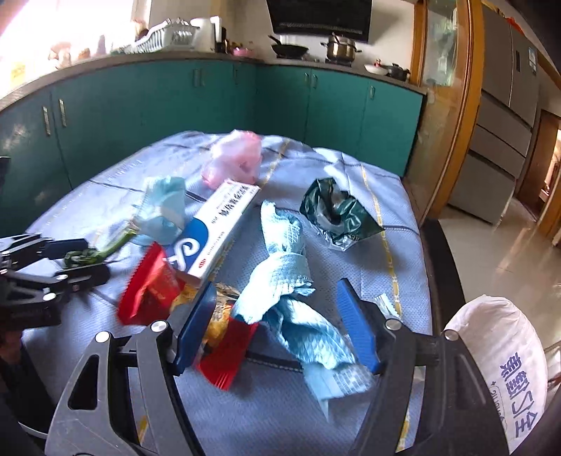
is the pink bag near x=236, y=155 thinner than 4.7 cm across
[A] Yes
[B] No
[B]
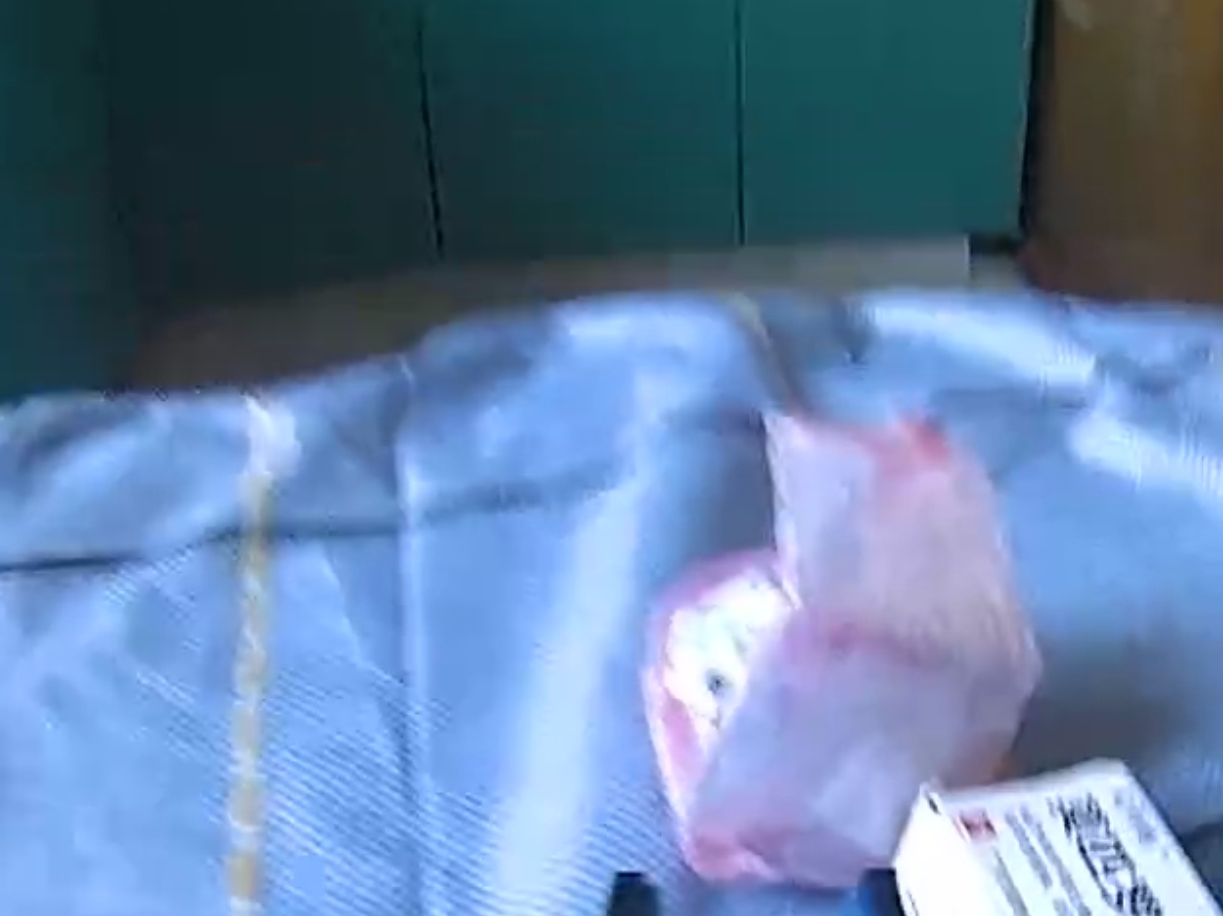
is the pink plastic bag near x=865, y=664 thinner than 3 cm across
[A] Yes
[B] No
[B]
